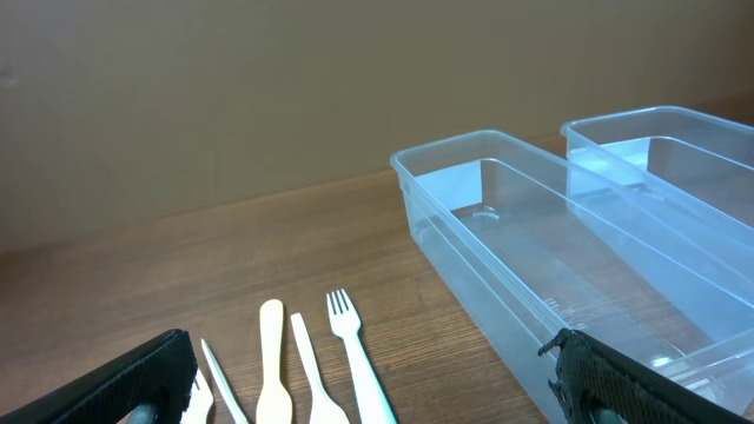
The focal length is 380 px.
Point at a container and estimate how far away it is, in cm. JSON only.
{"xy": [535, 239], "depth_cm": 41.1}
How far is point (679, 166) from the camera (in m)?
0.412
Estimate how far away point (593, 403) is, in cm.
8.1
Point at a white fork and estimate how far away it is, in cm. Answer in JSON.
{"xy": [365, 377], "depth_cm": 29.4}
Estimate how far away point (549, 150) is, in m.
0.606
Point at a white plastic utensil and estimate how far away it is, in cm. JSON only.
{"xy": [273, 405], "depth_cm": 28.5}
